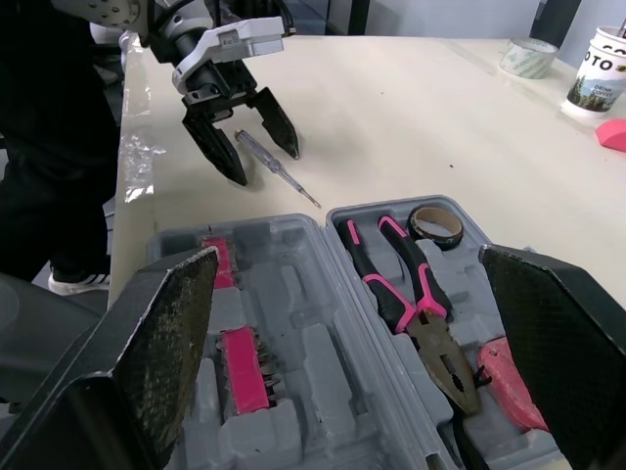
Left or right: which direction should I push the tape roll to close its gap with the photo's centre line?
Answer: left
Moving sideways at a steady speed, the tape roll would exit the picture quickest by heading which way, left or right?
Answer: right
